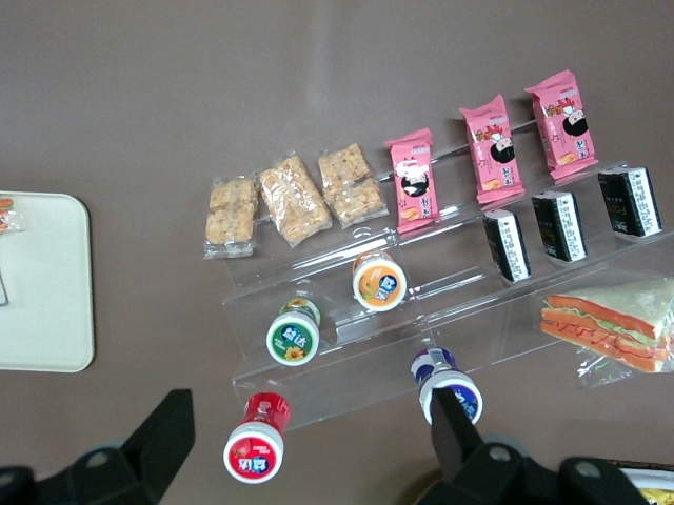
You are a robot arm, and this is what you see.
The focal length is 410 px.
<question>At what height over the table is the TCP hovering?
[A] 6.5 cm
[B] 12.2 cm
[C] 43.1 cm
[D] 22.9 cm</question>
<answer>[C] 43.1 cm</answer>
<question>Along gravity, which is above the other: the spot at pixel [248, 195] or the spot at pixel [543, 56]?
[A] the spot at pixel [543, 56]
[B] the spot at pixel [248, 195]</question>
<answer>[B] the spot at pixel [248, 195]</answer>
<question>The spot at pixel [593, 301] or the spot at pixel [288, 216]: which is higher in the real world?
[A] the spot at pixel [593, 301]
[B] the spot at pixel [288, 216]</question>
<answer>[A] the spot at pixel [593, 301]</answer>
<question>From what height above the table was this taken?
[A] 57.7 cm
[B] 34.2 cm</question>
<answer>[A] 57.7 cm</answer>
